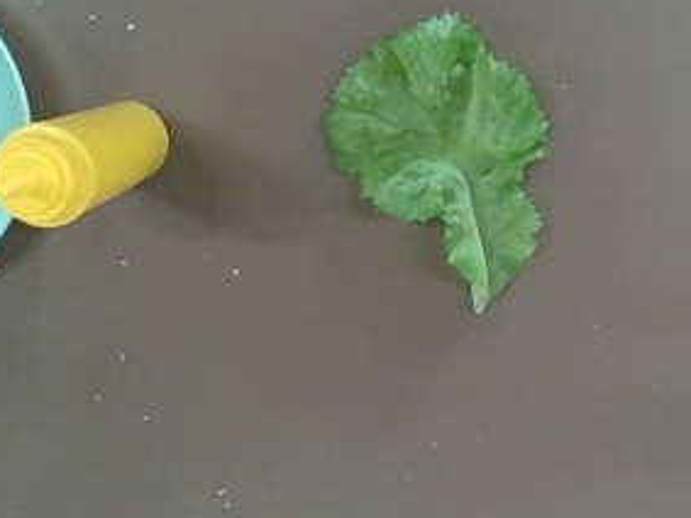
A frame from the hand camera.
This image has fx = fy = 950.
- If the arm picks up the lettuce leaf and sets it down on the yellow squeeze bottle seen at [54, 169], is its sideways motion in the image leftward?
(A) yes
(B) no
- A
- To check whether a tray fits between them, you run a ruler from the lettuce leaf toward the yellow squeeze bottle seen at [54, 169]. Which way in the picture does it point, left or right?
(A) left
(B) right
- A
